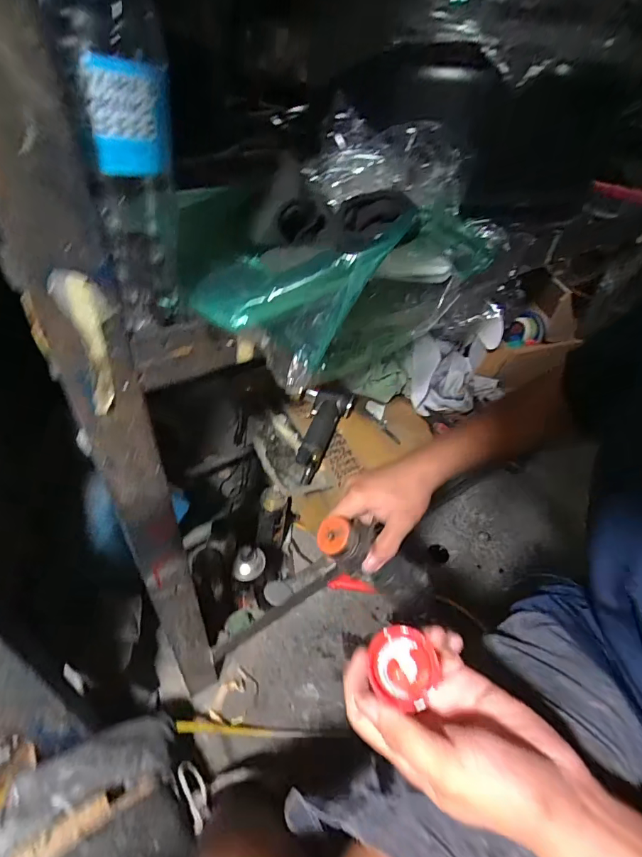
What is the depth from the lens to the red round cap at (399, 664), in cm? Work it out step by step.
Opposite edges: (404, 625), (404, 713)
Real size parallel to the image plane ≈ 5.9 cm
Size in pixels = 713 - 625 = 88 px
Focal length ≈ 420 px
Distance from the camera = focal length · real size / size in pixels = 420 · 5.9 / 88 = 28.2 cm
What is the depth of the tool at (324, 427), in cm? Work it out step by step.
Opposite edges: (349, 392), (300, 482)
Real size parallel to the image plane ≈ 16.1 cm
Size in pixels = √((349 - 300)² + (482 - 392)²) = 102 px
Distance from the camera = focal length · real size / size in pixels = 420 · 16.1 / 102 = 66.3 cm
